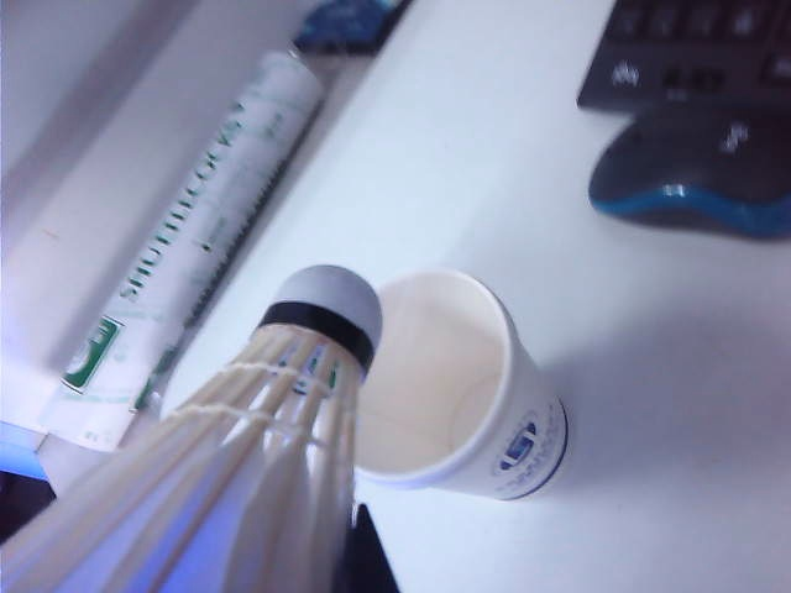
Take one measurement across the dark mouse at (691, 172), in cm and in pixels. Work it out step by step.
Actual size ≈ 4.9 cm
Endpoints: (688, 229), (696, 112)
Size in pixels = √((696 − 688)² + (229 − 112)²) = 117 px
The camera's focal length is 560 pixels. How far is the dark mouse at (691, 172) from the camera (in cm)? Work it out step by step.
Distance = focal length × actual size ÷ size in pixels = 560 × 4.9 ÷ 117 = 23.5 cm
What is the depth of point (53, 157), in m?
0.523
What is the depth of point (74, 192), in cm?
54.2
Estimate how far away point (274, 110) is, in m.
0.545
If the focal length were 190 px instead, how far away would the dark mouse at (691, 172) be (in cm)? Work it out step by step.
Distance = focal length × actual size ÷ size in pixels = 190 × 4.9 ÷ 117 = 8.0 cm
